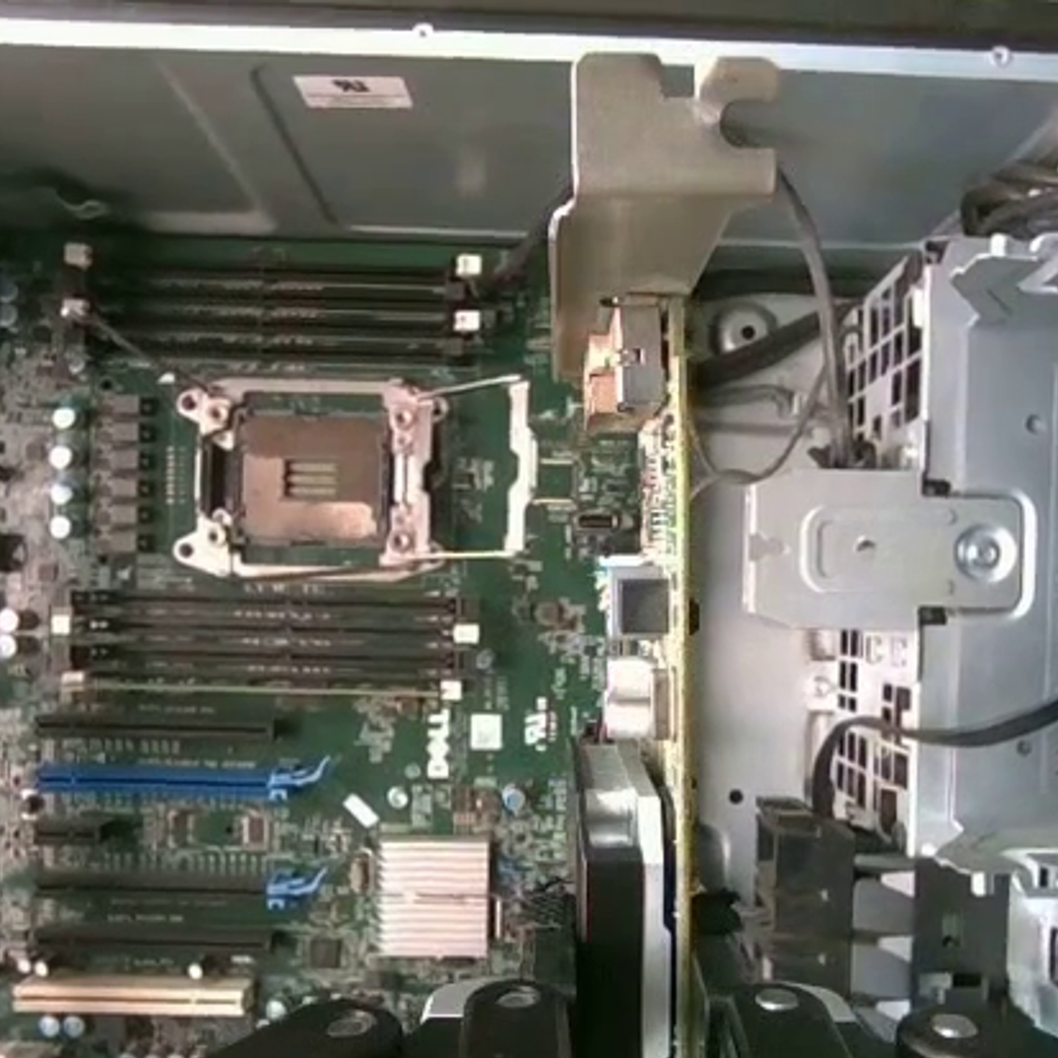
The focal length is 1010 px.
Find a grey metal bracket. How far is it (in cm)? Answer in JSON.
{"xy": [846, 549], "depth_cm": 30.9}
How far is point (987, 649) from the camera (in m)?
0.31
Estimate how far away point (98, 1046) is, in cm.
38.4
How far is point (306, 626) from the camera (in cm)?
38.0
